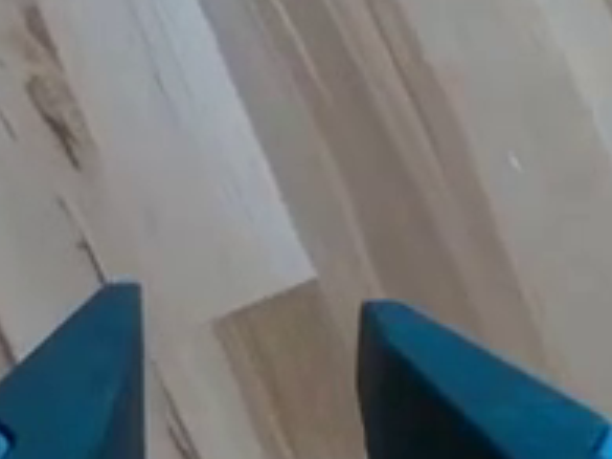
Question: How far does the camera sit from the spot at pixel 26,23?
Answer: 29 centimetres.

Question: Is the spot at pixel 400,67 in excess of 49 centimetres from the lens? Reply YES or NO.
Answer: NO.

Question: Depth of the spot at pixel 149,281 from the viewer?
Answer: 29 centimetres.

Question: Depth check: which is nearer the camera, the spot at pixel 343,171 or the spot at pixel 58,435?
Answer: The spot at pixel 58,435.

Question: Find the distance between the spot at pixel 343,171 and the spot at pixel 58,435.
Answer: 22 centimetres.

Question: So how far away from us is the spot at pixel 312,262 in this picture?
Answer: 29 centimetres.

